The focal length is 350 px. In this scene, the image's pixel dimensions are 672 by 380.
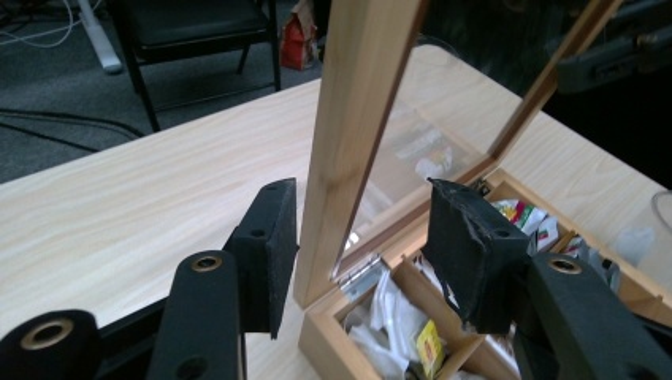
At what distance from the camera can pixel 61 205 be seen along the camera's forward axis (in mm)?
315

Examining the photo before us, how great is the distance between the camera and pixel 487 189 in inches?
12.05

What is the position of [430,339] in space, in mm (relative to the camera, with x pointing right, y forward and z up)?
(61, 223, -98)

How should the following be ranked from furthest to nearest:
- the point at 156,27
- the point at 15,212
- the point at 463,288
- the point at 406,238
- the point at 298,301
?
the point at 156,27, the point at 15,212, the point at 406,238, the point at 298,301, the point at 463,288

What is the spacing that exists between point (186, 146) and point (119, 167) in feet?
0.225

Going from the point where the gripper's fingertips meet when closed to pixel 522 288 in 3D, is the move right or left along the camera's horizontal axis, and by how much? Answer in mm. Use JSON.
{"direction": "right", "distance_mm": 28}

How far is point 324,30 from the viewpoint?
61.98 inches

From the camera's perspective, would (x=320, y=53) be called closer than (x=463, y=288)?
No

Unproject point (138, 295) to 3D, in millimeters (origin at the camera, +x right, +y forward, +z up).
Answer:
(-158, 274, -84)

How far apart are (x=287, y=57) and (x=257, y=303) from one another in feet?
5.384

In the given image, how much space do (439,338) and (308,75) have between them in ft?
4.950

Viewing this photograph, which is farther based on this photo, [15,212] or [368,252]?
[15,212]

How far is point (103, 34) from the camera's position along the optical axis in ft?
4.908

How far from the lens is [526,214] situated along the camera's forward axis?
299 mm

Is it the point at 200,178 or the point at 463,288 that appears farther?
the point at 200,178

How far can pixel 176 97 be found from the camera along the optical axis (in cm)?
136.5

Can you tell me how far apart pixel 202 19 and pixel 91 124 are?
24.19 inches

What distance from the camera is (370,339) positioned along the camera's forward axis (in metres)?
0.205

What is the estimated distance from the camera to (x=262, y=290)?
2.97 inches

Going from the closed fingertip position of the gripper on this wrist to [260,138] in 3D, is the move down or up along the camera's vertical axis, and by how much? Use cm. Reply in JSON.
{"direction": "up", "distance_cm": 6.9}

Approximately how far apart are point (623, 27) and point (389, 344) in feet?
0.888

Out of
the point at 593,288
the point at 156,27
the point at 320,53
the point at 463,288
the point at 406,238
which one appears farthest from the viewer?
the point at 320,53

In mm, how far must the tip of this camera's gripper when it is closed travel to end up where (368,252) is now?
128

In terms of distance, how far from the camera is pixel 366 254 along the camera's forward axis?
23.5 cm

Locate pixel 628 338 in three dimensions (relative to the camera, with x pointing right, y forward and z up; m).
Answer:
(0.044, 0.051, -0.022)

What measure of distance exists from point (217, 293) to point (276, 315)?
2.3 cm

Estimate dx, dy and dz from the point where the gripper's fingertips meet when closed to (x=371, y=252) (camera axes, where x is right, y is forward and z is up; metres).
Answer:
(0.015, 0.126, -0.036)
